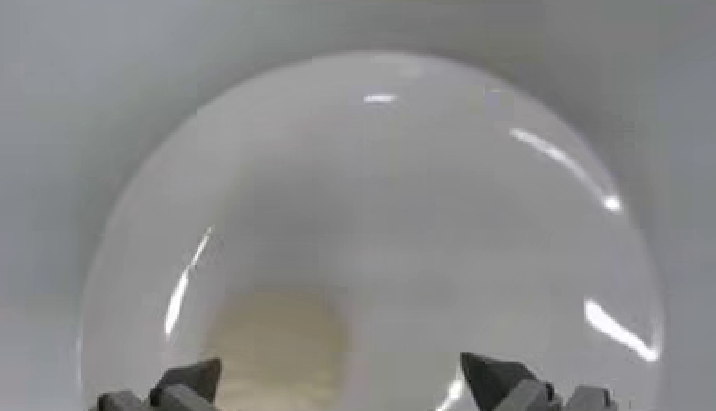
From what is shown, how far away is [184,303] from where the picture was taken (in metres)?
0.315

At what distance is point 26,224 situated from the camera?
1.021ft

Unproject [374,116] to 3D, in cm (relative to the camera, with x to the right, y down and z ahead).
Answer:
(0.8, -4.7, 32.0)

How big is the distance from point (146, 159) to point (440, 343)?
19.3 cm

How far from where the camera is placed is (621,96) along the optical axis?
0.357 meters

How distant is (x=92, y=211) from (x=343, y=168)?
0.457 feet

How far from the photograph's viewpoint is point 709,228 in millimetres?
365

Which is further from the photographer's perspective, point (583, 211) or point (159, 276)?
point (583, 211)

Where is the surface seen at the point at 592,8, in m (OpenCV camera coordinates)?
(0.134, -0.113, 0.354)

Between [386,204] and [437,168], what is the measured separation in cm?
3.4

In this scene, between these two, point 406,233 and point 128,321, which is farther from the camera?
point 406,233

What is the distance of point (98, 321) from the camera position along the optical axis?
29.6 cm

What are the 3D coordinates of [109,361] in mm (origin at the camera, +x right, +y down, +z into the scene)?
(-131, 82, 300)

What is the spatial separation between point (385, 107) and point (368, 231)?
0.222 ft

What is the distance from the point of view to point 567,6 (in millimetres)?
352

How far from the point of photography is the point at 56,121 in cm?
31.4

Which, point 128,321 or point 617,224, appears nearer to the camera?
point 128,321

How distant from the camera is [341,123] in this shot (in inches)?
12.54

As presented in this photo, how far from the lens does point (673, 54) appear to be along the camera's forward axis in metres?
0.361

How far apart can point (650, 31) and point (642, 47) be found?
0.034 ft

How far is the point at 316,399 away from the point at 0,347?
177 mm
